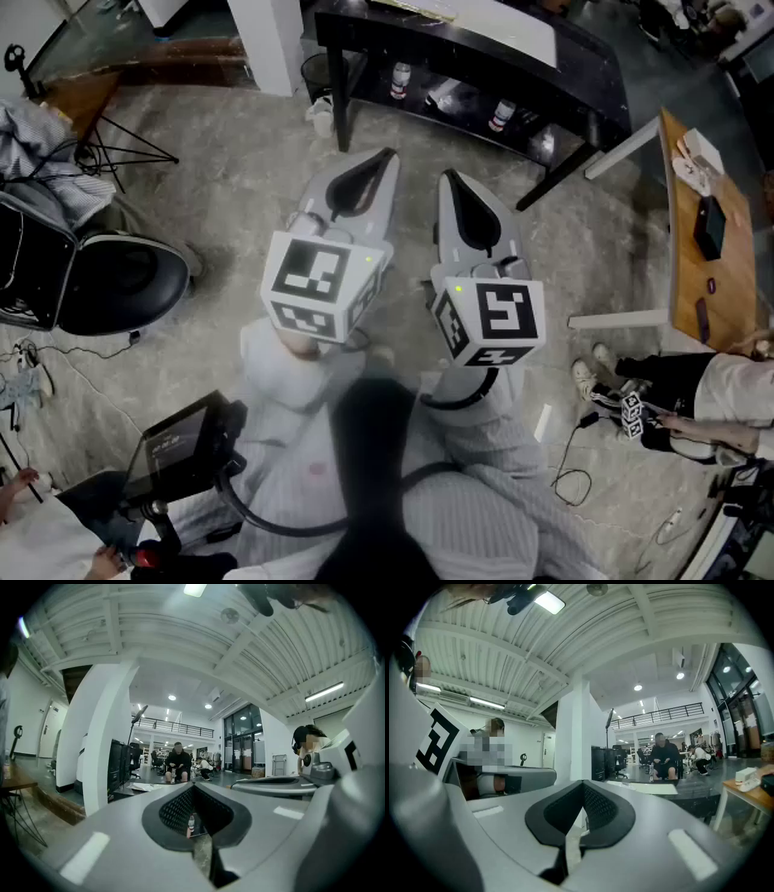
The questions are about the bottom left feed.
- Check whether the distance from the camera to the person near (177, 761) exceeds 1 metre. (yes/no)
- Yes
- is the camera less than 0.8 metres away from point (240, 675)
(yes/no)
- No
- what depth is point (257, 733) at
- 4.7 metres
